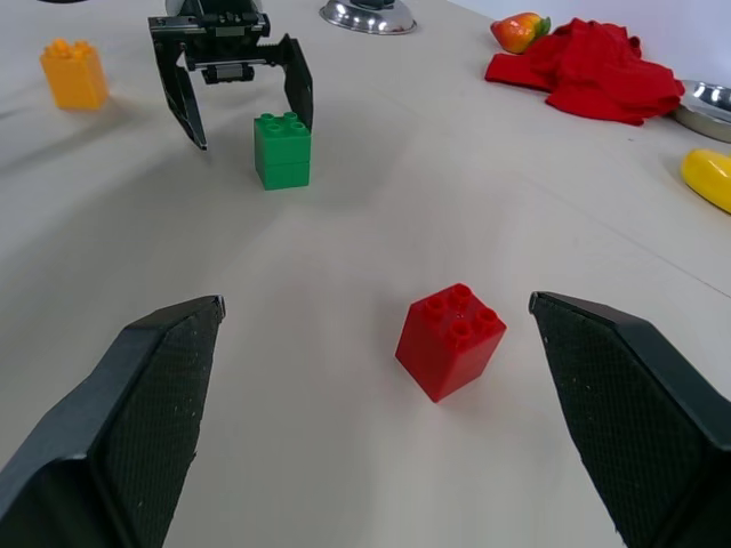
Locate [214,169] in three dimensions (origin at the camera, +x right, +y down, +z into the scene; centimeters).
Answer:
(-10.4, -7.3, 32.3)

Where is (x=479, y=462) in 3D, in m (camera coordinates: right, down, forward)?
(0.051, 0.081, 0.189)

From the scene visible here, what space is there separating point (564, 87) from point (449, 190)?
0.909 feet

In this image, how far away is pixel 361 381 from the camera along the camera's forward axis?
21.2 cm

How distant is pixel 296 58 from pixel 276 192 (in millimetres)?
94

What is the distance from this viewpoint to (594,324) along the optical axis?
0.078 m

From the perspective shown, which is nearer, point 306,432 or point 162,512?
point 162,512

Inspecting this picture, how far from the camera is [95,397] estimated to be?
60 millimetres

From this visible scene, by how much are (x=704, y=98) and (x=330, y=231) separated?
0.552 meters

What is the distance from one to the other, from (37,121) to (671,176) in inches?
21.17

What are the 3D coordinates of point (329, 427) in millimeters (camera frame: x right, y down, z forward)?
(-13, 67, 194)

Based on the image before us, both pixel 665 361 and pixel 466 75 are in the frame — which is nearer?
pixel 665 361

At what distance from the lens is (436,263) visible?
0.911ft

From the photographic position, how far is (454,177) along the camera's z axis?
1.166 feet

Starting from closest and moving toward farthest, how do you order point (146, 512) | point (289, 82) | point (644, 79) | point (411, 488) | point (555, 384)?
point (146, 512)
point (555, 384)
point (411, 488)
point (289, 82)
point (644, 79)

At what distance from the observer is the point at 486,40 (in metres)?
0.647

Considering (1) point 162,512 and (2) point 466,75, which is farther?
(2) point 466,75

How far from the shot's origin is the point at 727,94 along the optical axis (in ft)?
1.790

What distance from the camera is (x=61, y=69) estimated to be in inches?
12.81

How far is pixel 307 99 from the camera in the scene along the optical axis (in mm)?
313

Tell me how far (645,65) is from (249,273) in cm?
54.5

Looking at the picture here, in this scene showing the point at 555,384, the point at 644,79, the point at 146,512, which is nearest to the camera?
the point at 146,512

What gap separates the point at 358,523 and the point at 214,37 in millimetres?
289
